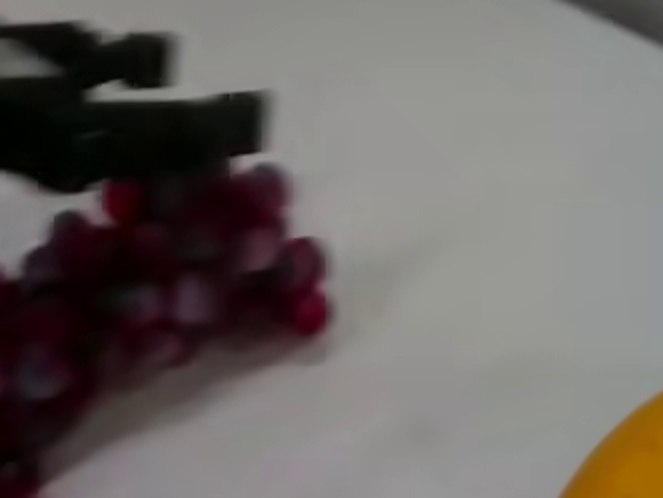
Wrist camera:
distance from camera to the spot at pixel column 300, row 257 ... 40.2 cm.
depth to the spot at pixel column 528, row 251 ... 45.3 cm.
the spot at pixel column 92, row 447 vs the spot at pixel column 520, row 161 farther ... The spot at pixel column 520, row 161.
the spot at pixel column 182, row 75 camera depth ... 54.9 cm.
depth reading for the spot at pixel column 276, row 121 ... 52.0 cm.
